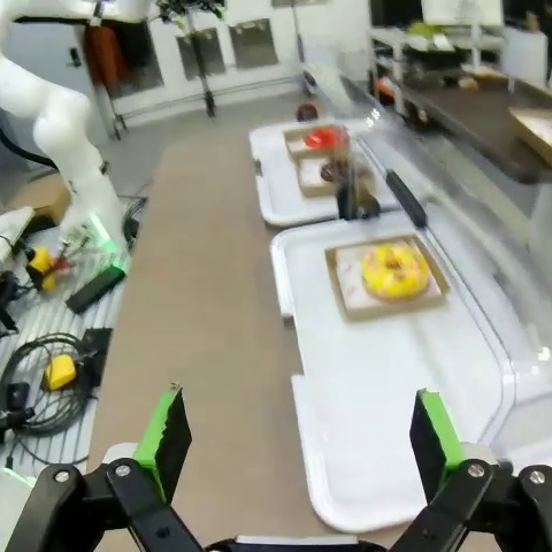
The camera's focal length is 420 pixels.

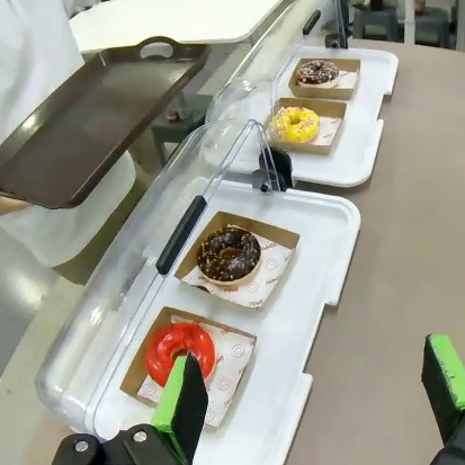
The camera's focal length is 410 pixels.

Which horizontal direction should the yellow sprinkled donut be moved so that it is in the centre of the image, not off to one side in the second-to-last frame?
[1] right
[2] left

[2] left

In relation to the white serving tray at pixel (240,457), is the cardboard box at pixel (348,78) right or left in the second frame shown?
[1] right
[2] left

[1] right

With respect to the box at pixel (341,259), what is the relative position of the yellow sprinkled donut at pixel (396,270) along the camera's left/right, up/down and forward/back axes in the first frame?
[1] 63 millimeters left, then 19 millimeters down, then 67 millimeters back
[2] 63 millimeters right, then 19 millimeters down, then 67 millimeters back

[2] 63 millimeters right, then 19 millimeters down, then 67 millimeters back

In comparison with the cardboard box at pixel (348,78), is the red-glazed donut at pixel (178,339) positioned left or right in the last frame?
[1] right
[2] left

[2] left

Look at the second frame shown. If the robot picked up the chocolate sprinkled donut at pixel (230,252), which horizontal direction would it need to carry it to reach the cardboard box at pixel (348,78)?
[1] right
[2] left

[1] right

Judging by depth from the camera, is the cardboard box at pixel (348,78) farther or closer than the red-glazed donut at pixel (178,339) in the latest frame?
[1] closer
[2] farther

[2] farther

